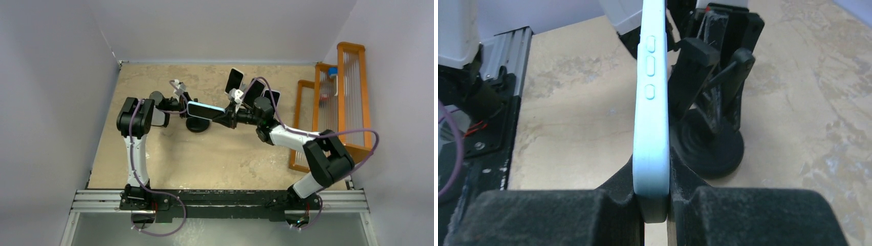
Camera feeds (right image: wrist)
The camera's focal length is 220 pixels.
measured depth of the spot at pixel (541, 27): 61.3 cm.
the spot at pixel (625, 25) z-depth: 28.6 cm.
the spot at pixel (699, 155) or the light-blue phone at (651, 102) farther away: The spot at pixel (699, 155).
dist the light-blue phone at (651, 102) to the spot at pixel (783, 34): 48.5 cm.
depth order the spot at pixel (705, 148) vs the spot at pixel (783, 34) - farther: The spot at pixel (783, 34).
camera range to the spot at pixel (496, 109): 41.4 cm.
